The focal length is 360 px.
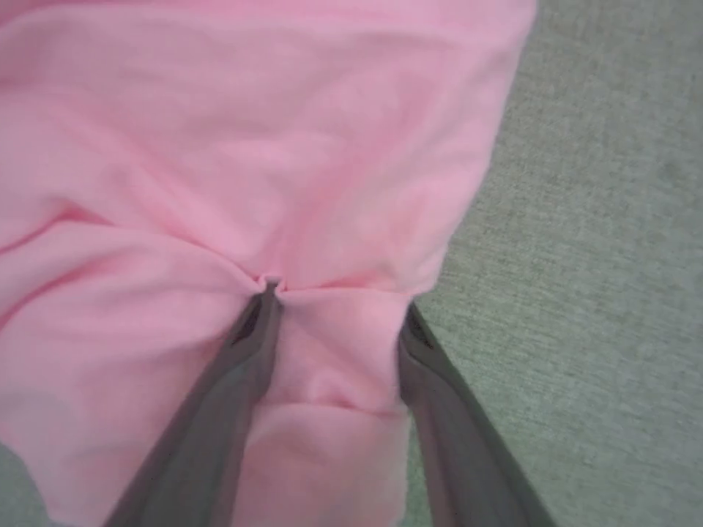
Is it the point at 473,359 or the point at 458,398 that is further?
the point at 473,359

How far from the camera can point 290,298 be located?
0.312 ft

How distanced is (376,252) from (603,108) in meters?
0.076

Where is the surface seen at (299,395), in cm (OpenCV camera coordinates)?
(-1.4, 3.5, 9.5)

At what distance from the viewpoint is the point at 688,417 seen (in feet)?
0.343

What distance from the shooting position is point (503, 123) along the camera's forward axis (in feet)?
0.338

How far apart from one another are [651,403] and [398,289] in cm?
7.8

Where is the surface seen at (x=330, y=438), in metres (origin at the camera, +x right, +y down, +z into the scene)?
(-0.005, 0.045, 0.093)

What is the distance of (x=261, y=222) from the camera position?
9.6 cm

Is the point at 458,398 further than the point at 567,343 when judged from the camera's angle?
No

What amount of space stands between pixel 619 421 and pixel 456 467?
6.7cm

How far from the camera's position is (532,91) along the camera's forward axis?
104 millimetres

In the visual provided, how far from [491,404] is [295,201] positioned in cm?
7.7

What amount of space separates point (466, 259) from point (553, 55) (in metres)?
0.062

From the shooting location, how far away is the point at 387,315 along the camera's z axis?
0.092 m

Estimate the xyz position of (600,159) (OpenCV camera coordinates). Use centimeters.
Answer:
(6.8, -2.8, 10.4)

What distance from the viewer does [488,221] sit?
0.102m

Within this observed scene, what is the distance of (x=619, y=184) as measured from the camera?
10.4 centimetres

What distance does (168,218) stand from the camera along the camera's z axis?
93 millimetres

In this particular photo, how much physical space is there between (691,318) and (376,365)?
0.290ft
